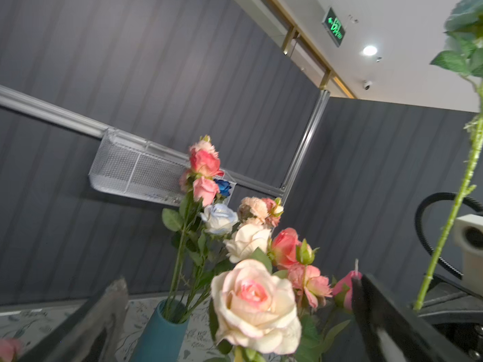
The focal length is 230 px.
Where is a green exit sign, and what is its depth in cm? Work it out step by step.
Position in the image: (334, 26)
Edge pixels: (326, 14), (342, 41)
Span in the image = √((342 - 326)² + (41 - 14)²) = 31 px
Actual span ≈ 29.1 cm
Distance = focal length × actual span / span in the image = 230 × 29.1 / 31 = 215.9 cm
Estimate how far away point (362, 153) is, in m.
0.890
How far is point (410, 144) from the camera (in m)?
0.783
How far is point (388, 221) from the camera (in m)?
0.771
